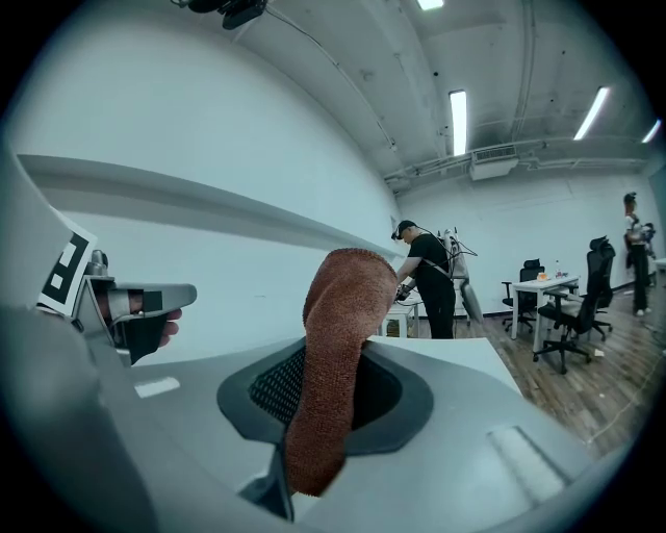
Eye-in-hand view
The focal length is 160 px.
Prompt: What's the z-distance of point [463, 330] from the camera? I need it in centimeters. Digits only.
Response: 209.1

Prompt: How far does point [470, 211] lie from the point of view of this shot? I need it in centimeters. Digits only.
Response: 246.1

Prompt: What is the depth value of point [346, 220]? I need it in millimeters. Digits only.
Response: 1395

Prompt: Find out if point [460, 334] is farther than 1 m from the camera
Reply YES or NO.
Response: YES.

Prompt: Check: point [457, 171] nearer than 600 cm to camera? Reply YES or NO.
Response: YES.

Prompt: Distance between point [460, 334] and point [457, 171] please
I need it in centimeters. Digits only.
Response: 318.3

